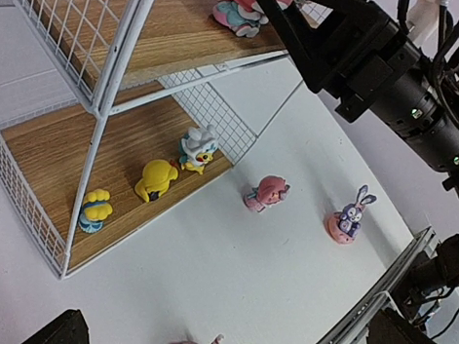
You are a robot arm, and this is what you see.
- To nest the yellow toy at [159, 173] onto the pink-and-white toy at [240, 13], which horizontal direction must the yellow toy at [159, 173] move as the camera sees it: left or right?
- Right.
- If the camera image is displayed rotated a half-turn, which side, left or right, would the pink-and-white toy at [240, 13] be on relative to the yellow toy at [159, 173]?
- Left.
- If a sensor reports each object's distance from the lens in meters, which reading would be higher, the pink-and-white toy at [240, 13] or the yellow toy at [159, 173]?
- The yellow toy.
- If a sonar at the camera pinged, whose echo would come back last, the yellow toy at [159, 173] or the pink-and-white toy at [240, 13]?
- The yellow toy.
